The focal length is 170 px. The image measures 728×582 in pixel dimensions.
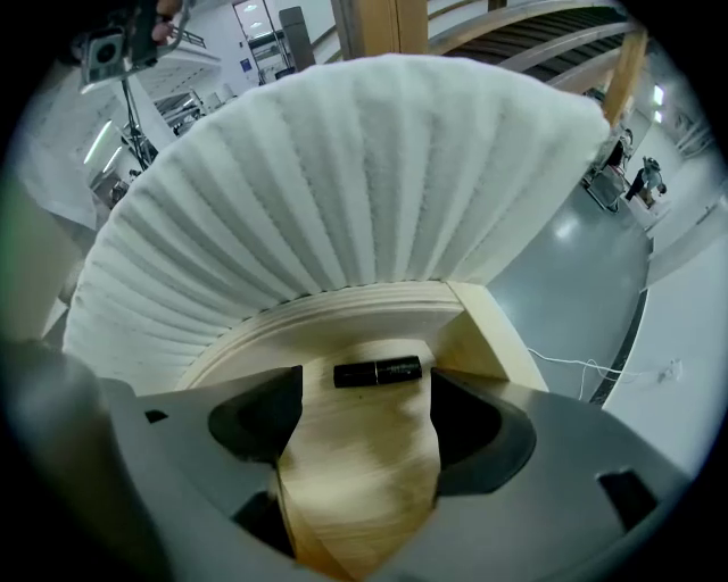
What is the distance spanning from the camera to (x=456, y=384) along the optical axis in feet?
0.146

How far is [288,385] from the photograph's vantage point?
53mm

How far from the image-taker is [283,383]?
0.165 ft
